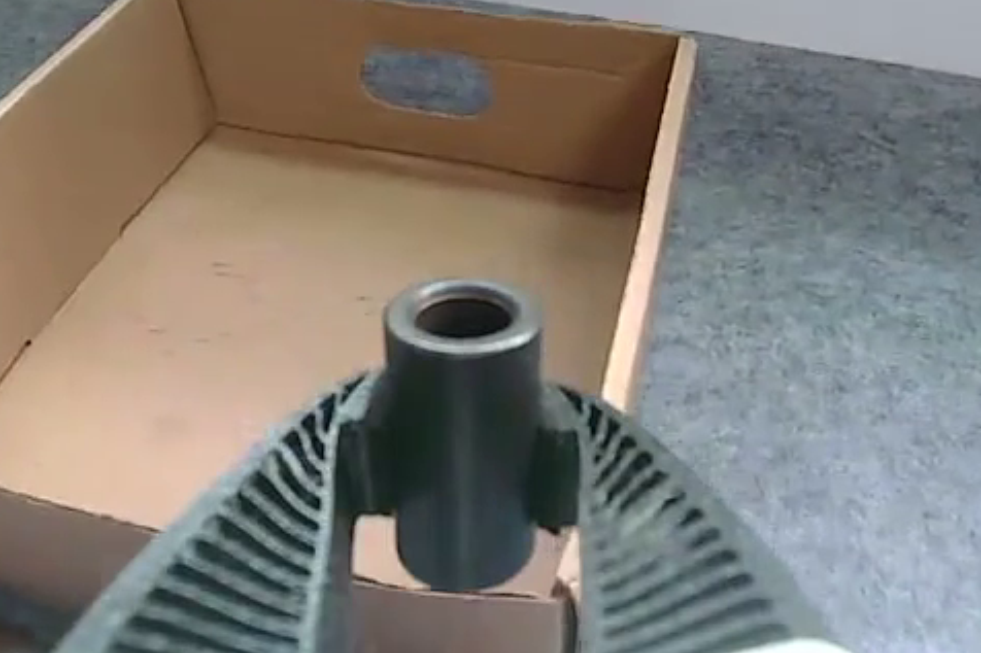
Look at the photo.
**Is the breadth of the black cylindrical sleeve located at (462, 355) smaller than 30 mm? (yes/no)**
Yes

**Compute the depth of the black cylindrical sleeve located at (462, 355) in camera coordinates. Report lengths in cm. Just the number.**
10.4

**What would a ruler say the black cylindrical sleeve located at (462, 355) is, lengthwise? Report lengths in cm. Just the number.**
3.8

